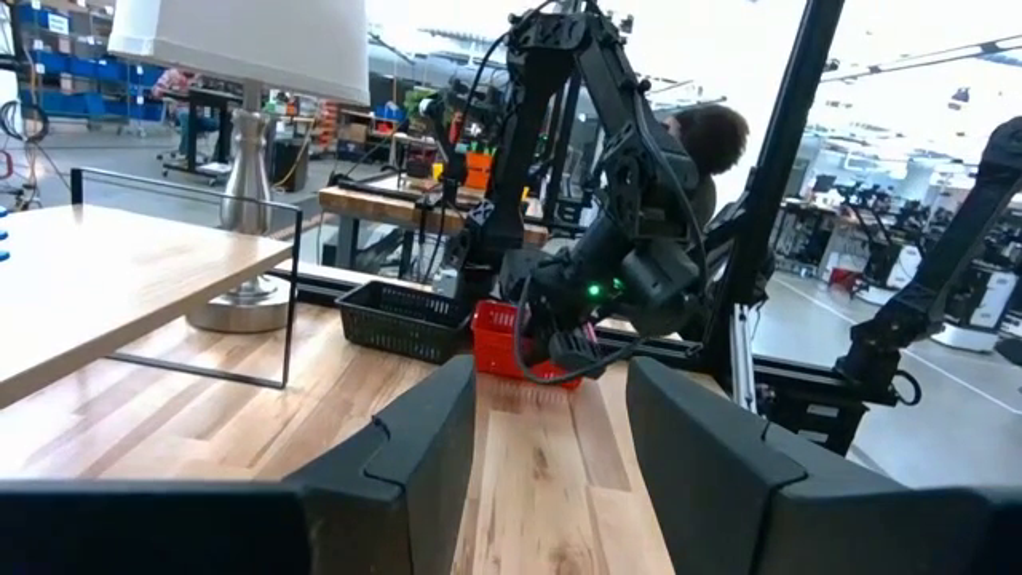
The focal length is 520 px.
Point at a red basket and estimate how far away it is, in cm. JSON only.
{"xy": [495, 313], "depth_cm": 65.7}
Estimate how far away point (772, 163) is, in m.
0.68
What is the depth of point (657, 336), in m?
0.53
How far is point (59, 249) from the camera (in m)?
0.35
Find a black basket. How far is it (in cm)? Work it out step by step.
Pixel: (403, 320)
Endpoints: (340, 305), (463, 336)
Size in the image = √((463 - 340)² + (336 - 305)²) = 127 px
Real size ≈ 15.2 cm
Depth = focal length · real size / size in the image = 520 · 15.2 / 127 = 62.2 cm
